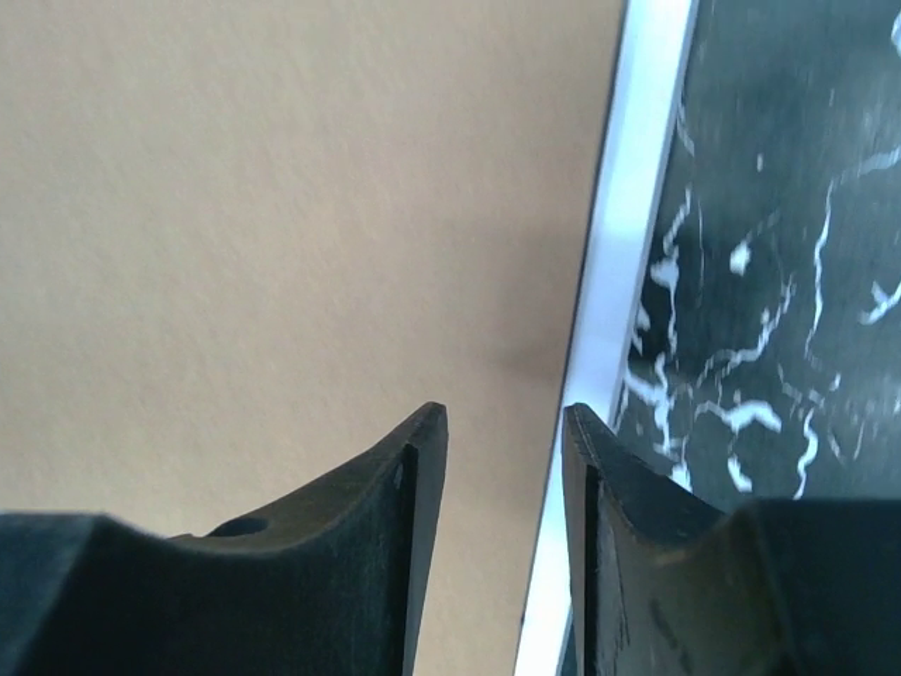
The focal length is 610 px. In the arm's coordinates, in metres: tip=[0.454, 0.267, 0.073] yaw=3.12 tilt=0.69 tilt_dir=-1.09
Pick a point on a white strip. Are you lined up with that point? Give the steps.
White strip: pixel (656, 28)
Going straight down, the gripper lands at: (561, 360)
Offset right in the image ≈ 0.025 m
Offset up in the image ≈ 0.093 m
Image right, in the arm's axes = (cos(yaw), sin(yaw)) = (cos(3.12), sin(3.12)) = (-1.000, 0.022)
Image up, in the arm's axes = (-sin(yaw), cos(yaw)) = (-0.022, -1.000)
Move = offset right × image right + offset up × image up = 0.025 × (-1.000, 0.022) + 0.093 × (-0.022, -1.000) = (-0.027, -0.092) m
New position = tip + move = (0.454, 0.267) + (-0.027, -0.092) = (0.427, 0.175) m
Length of the move = √((-0.027)² + (-0.092)²) = 0.096 m
Lined up (within 0.02 m)? 0.096 ≥ 0.02, so no
